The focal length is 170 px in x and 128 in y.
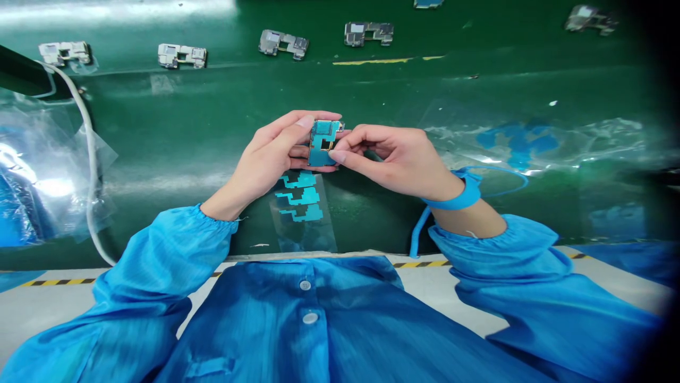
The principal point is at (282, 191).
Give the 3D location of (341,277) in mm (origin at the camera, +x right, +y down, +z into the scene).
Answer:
(108, 207, 301)

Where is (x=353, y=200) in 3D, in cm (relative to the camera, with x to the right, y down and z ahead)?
(11.2, 2.0, 26.1)

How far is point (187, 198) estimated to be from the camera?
0.857 ft

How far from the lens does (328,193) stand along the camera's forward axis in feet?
0.855

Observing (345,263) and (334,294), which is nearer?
(334,294)

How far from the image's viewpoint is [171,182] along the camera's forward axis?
25.9cm

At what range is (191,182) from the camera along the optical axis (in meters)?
0.259

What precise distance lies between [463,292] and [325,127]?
39.9 cm

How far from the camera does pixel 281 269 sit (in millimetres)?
343

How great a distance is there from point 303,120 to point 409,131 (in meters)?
0.098

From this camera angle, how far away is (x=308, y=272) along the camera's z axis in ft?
1.061

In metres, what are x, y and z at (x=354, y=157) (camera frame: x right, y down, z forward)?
(0.080, -0.049, 0.181)

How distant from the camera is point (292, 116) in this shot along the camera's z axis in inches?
6.84

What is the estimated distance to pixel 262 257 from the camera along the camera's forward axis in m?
0.273

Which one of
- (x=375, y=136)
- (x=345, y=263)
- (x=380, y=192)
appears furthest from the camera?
(x=345, y=263)

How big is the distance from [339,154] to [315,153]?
0.027 m

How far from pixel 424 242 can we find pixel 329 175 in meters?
0.210

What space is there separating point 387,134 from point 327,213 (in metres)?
0.161

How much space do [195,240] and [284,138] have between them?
17.4 cm

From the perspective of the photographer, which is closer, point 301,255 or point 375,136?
point 375,136

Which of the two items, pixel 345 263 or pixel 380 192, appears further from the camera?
pixel 345 263

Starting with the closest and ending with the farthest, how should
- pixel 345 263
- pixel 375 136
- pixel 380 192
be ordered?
pixel 375 136 < pixel 380 192 < pixel 345 263

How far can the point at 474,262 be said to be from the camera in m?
0.219
